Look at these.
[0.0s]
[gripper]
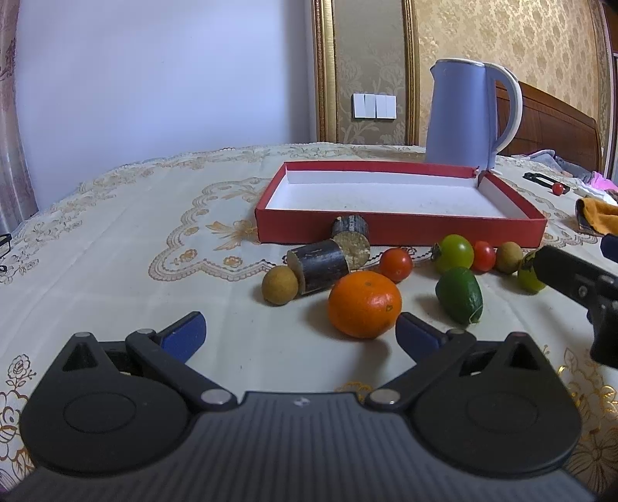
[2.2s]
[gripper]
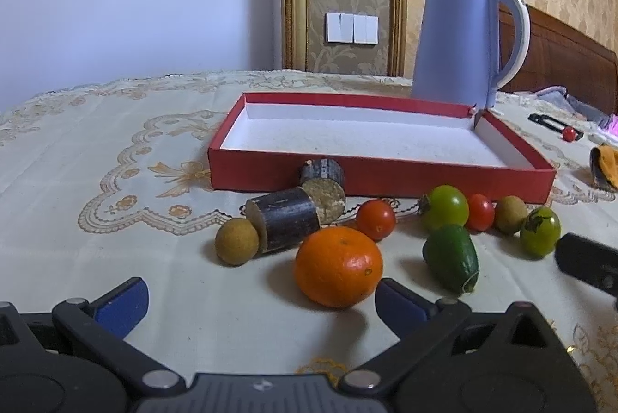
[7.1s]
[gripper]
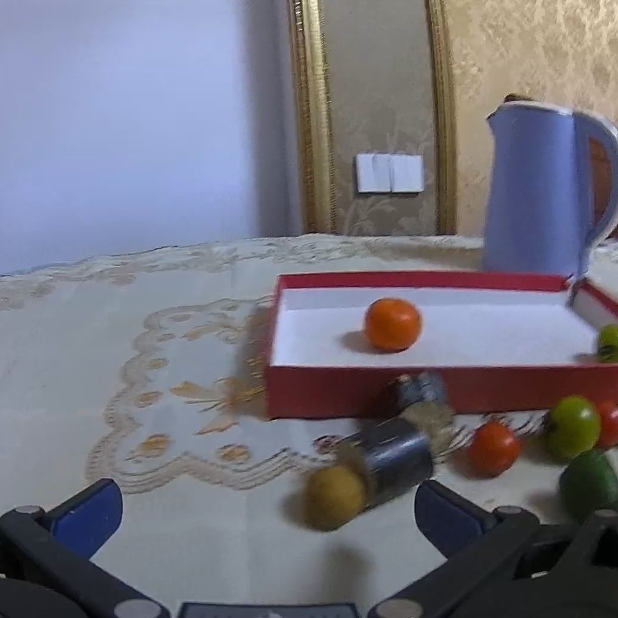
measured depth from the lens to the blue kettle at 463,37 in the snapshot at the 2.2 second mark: 17 inches.
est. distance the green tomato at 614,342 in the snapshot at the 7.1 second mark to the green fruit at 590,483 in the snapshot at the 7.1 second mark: 7 inches.
